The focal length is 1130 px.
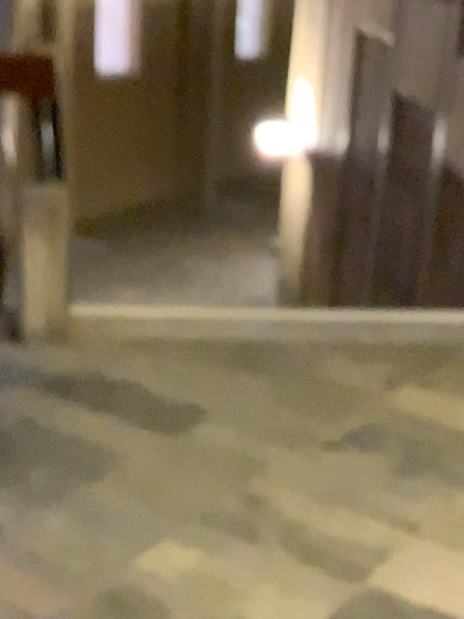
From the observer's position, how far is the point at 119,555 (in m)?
2.53

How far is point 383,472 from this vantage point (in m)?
3.01

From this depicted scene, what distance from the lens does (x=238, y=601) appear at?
238cm

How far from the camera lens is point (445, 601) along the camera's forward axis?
2431 millimetres

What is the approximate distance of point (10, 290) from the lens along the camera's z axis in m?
3.75

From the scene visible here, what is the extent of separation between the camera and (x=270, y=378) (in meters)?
3.63

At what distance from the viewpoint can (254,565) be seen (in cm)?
253

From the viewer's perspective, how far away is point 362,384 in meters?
3.62

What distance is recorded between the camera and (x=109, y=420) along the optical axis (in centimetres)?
325
